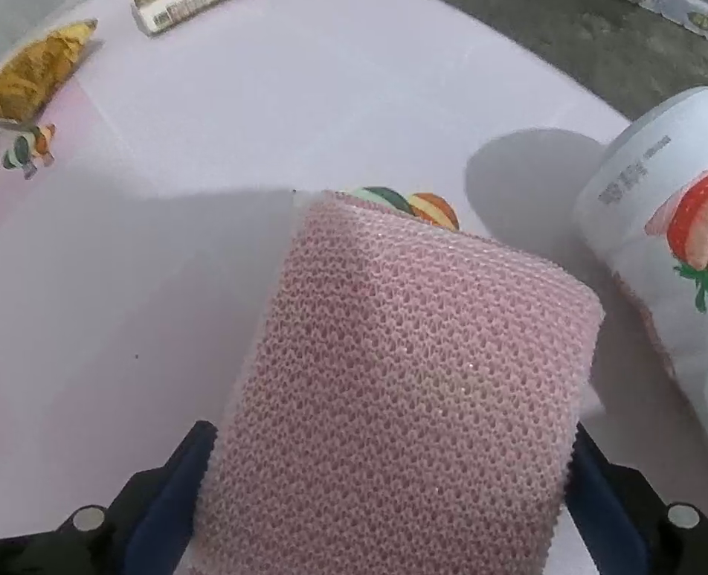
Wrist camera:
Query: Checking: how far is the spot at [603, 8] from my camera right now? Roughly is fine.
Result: The range from the camera to the spot at [603, 8] is 92 cm.
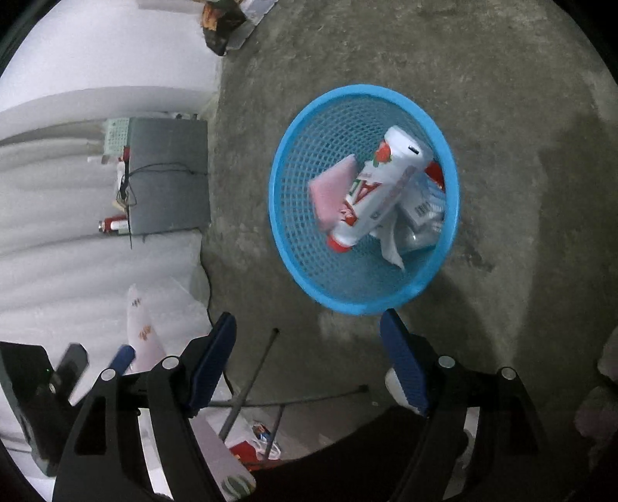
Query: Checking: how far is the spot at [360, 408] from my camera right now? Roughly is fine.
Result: The range from the camera to the spot at [360, 408] is 54 cm.
